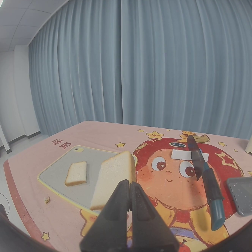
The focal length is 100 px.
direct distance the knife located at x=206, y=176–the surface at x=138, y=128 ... 15.8 in.
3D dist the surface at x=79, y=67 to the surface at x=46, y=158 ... 51.6 in.
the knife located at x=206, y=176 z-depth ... 5.2 in.
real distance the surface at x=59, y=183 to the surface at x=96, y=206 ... 7.6 in.
